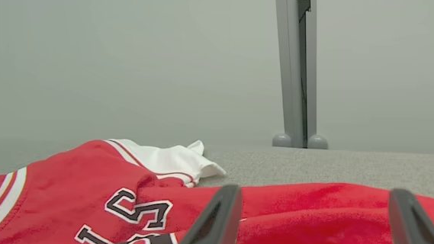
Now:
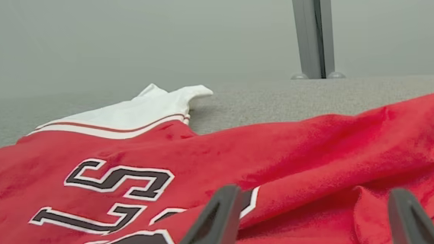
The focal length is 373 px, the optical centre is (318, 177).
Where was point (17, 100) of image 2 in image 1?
out of view
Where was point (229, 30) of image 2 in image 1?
[217, 88]
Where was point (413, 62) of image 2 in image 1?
[391, 131]
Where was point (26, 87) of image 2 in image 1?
[7, 122]
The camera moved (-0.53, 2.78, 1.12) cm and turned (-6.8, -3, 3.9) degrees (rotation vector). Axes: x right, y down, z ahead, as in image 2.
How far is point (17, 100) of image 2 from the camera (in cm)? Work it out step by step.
In image 1: out of view, so can't triangulate
Estimated depth ~ 45.4 cm
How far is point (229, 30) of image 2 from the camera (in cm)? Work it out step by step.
In image 1: (217, 88)
Lens distortion: small
With the camera's turn undone = (217, 88) rotated by (6.8, 3, -3.9) degrees = (227, 48)
Parallax in y = 48 - 30 = 18 px
Pixels from centre = 48 - 177 = -129 px
Depth = (focal length * move down - pixels from centre * move ahead) / parallax = (373 * 2.78 - (-129) * 1.12) / 18 = (1036.94 - (-144.48)) / 18 = 1181.42 / 18 = 65.6 cm
